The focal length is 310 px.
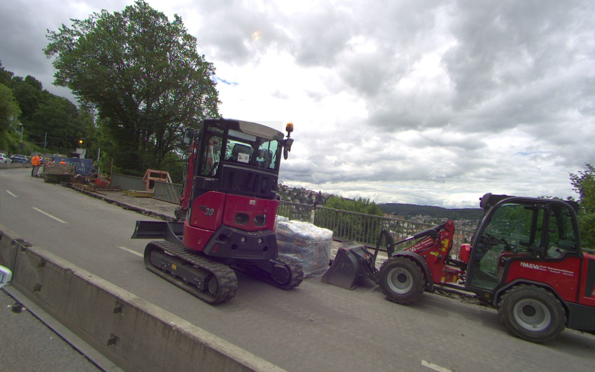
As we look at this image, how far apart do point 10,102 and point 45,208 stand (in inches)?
2808

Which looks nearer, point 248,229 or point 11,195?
point 248,229

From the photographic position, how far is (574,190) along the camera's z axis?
1714 cm

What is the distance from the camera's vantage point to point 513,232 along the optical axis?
466 cm

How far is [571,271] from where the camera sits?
4.32 metres

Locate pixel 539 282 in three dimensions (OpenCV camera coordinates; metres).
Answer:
(3.52, 1.24, 4.46)

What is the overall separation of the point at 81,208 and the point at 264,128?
10410mm

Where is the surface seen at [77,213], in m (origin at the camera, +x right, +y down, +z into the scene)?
(-7.33, 0.60, 10.14)

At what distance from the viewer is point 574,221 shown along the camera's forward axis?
4358mm

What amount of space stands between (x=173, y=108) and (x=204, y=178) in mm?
20352

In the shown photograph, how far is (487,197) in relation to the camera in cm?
467

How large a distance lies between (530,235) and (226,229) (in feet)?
14.9

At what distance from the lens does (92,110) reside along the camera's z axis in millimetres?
27526

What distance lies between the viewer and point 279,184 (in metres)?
4.77

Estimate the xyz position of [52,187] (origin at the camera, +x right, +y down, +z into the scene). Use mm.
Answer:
(-15015, -382, 18661)

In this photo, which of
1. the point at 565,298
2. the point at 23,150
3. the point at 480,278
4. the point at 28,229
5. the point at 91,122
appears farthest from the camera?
the point at 23,150

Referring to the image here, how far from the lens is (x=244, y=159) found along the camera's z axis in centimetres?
448

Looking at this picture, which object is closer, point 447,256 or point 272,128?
point 272,128

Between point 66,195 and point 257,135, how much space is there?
1552 cm

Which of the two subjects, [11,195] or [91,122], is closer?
[11,195]

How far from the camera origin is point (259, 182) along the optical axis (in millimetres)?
4570

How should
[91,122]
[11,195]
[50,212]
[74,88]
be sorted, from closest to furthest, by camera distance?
[50,212] → [11,195] → [74,88] → [91,122]

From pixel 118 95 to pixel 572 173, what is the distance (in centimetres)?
2943
